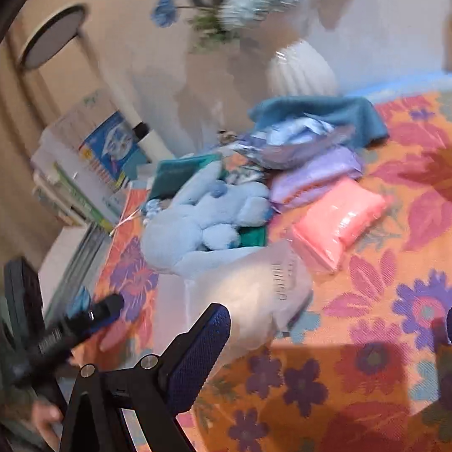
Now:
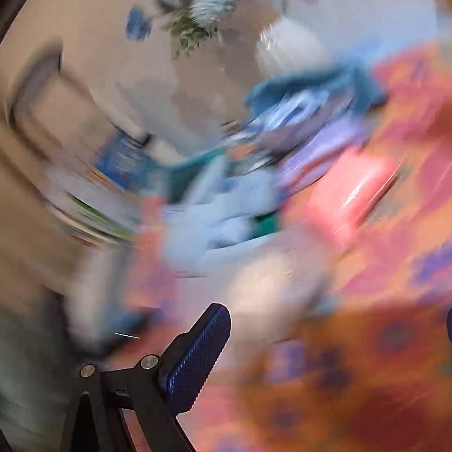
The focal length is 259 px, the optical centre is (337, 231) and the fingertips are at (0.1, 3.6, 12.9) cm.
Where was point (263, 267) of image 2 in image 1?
[251, 276]
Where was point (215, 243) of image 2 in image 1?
[200, 245]
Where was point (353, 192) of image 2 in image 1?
[347, 218]
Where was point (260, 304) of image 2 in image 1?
[246, 311]
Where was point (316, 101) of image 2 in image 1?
[323, 126]
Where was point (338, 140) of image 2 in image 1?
[338, 167]
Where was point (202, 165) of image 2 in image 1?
[194, 167]
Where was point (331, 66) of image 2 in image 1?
[339, 96]
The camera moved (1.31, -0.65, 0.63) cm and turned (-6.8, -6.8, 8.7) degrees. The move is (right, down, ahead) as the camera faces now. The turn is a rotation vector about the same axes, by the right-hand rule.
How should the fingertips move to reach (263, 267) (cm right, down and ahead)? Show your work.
Same point in image 1: (251, 276)
Lens distortion: small
Without the rotation = (251, 276) rotated by (6.8, 6.8, -8.7) degrees = (290, 254)
Disparity in x = 290 − 263 = 27 px
Pixels from centre = 290 − 337 = -47 px
Depth = (focal length × move right − pixels from centre × move ahead) / disparity = (259 × 1.31 − (-47) × 0.63) / 27 = (339.29 − (-29.61)) / 27 = 368.9 / 27 = 13.7 cm
Right of the camera = (x − centre x) × depth / focal length = (263 − 337) × 13.7 / 259 = -3.9 cm
Down from the camera = (y − centre y) × depth / focal length = (267 − 231) × 13.7 / 259 = 1.9 cm
From the fingertips = (right, down, depth) − fingertips = (-3.9, 1.9, 13.7) − (0.1, 3.6, 12.9) = (-4.0, -1.7, 0.8) cm
Between the fingers? maybe
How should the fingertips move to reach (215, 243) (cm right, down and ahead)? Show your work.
Same point in image 1: (200, 245)
Lens distortion: too large to triangulate
Depth by eye ≈ 19.5 cm
Right of the camera ≈ -10.0 cm
Down from the camera ≈ 1.0 cm
From the fingertips = (right, down, depth) − fingertips = (-10.0, 1.0, 19.5) − (0.1, 3.6, 12.9) = (-10.1, -2.6, 6.6) cm
Between the fingers? no
